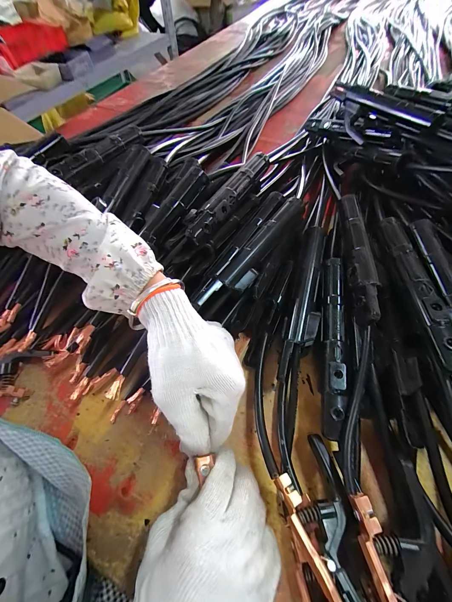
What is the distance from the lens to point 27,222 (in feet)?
0.668

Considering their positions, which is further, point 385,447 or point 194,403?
point 385,447

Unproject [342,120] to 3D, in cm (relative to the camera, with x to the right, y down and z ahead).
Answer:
(20.8, -32.3, 44.0)

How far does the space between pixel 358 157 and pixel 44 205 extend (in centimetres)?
48.1

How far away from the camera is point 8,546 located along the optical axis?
0.175 meters

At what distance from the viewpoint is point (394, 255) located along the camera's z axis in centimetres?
27.4

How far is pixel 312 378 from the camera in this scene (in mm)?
290

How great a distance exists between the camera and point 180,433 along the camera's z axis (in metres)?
0.192

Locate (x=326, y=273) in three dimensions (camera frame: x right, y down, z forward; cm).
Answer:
(11.9, -3.3, 29.3)

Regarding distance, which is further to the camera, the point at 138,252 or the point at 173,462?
the point at 173,462

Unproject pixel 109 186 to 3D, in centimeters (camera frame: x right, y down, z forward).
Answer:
(-15.9, -15.6, 33.8)

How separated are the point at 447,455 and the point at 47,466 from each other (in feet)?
1.215

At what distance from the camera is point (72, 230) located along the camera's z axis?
0.205m

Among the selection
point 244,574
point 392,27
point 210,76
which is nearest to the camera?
point 244,574

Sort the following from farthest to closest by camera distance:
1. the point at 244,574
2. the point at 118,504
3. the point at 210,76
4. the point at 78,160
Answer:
the point at 210,76 > the point at 78,160 > the point at 118,504 > the point at 244,574

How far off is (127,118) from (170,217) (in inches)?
19.19

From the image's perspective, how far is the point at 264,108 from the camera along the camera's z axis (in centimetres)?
60.9

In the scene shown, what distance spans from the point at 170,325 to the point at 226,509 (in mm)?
137

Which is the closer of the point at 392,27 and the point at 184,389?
the point at 184,389

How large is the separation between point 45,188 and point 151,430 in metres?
0.251

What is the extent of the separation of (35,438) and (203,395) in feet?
0.418

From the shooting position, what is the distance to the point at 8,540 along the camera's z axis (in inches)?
6.93

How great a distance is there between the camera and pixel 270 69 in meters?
0.738
